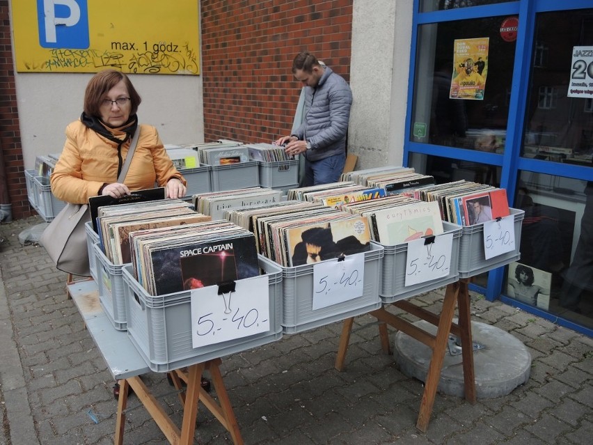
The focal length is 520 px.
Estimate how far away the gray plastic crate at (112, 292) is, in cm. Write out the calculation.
Edge pixels: (95, 243), (126, 330)
Real span ≈ 36.8 cm
Span in the image = √((126 - 95)² + (330 - 243)²) = 92 px
Depth = focal length · real span / span in the image = 520 · 36.8 / 92 = 208.0 cm
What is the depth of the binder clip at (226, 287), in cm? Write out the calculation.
Edge pixels: (217, 289), (235, 285)
Real span ≈ 6.3 cm
Span in the image = √((235 - 217)² + (289 - 285)²) = 18 px
Depth = focal length · real span / span in the image = 520 · 6.3 / 18 = 182.0 cm
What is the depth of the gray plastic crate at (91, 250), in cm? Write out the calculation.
Edge pixels: (91, 221), (96, 280)
Real span ≈ 27.5 cm
Span in the image = √((96 - 91)² + (280 - 221)²) = 59 px
Depth = focal length · real span / span in the image = 520 · 27.5 / 59 = 242.4 cm
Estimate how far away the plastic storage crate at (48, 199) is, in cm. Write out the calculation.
Edge pixels: (32, 178), (59, 212)
Real span ≈ 38.1 cm
Span in the image = √((59 - 32)² + (212 - 178)²) = 43 px
Depth = focal length · real span / span in the image = 520 · 38.1 / 43 = 460.7 cm
